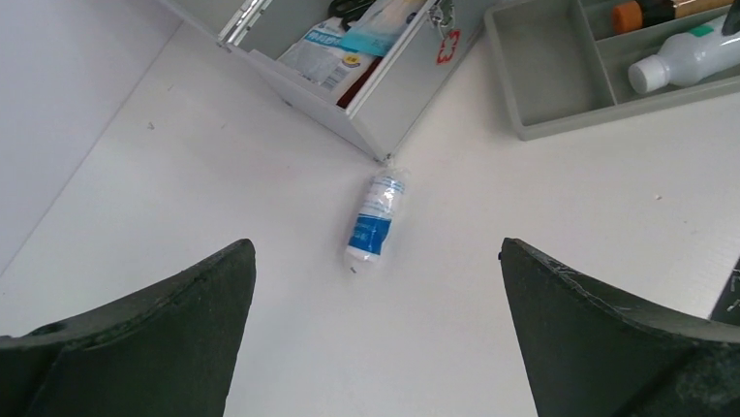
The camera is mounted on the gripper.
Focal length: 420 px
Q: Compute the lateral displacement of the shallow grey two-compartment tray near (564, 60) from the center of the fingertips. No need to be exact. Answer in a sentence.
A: The lateral offset of the shallow grey two-compartment tray near (564, 60) from the gripper fingertips is 0.18 metres right.
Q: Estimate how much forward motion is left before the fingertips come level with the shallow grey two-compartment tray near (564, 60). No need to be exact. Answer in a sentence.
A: For the fingertips to be even with the shallow grey two-compartment tray near (564, 60), the arm must advance 0.29 metres.
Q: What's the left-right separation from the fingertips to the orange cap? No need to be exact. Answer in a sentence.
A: Centering the tool tip on the orange cap calls for a sideways translation of 0.22 metres right.
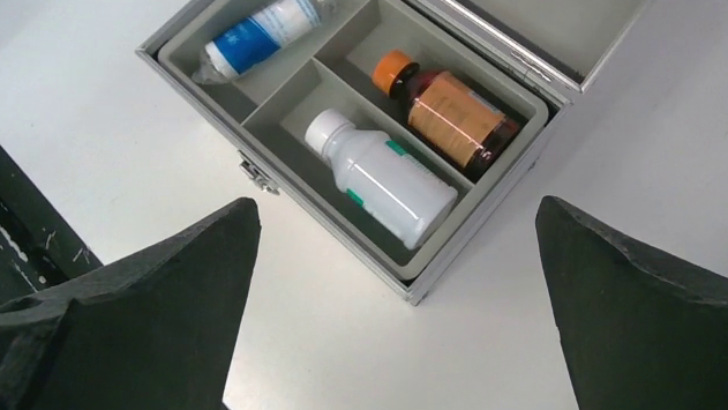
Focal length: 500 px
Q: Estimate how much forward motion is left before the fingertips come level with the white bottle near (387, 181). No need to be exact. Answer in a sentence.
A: For the fingertips to be even with the white bottle near (387, 181), the arm must advance 0.09 metres.
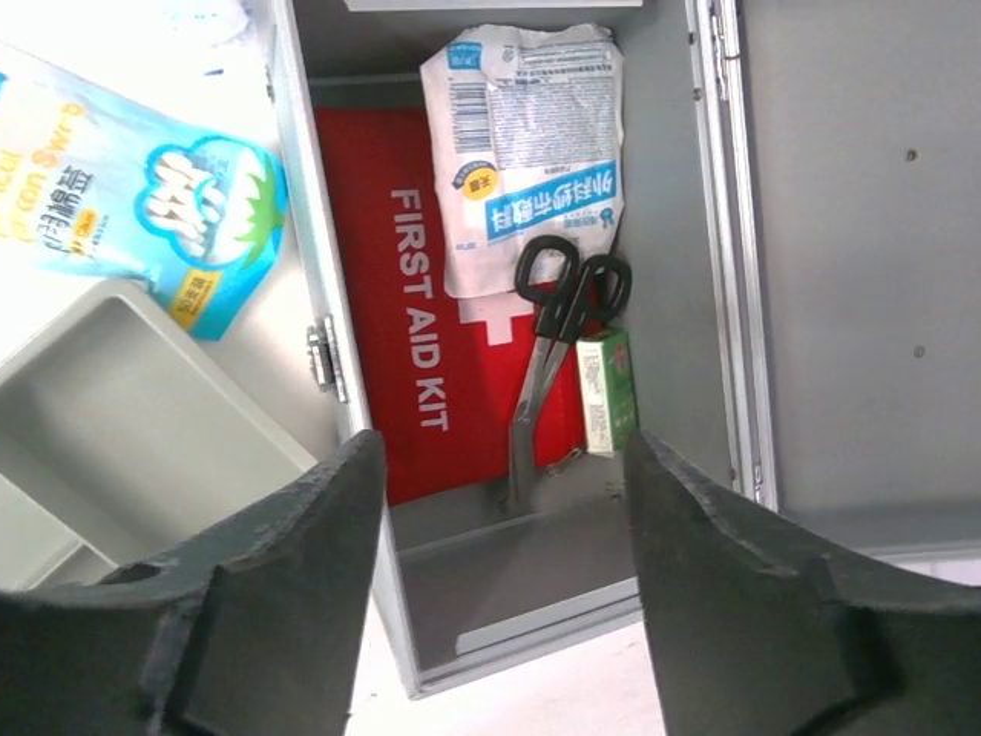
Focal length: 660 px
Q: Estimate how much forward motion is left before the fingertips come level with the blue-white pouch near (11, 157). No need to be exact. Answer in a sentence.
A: For the fingertips to be even with the blue-white pouch near (11, 157), the arm must advance 0.15 metres.
